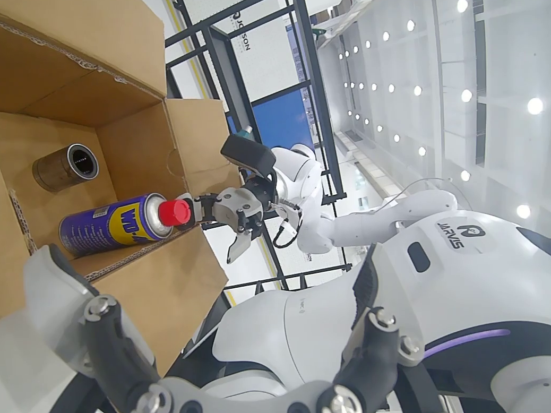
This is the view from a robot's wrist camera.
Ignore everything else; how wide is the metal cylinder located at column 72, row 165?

1.9 inches.

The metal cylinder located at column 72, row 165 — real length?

3.4 inches.

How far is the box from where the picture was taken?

9.8 inches.

